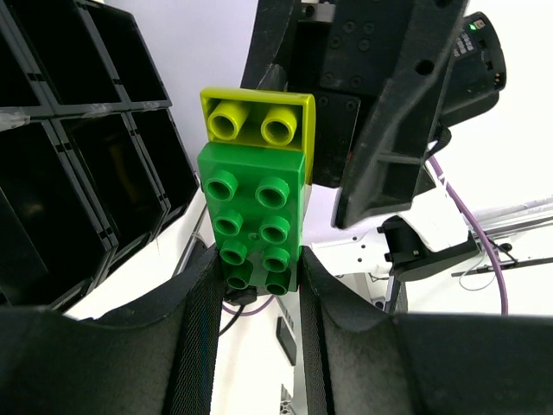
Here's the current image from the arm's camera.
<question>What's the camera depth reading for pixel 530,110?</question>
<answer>65.9 centimeters</answer>
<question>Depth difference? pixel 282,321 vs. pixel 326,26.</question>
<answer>83.4 centimeters</answer>
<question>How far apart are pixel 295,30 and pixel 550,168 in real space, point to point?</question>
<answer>81.6 centimeters</answer>
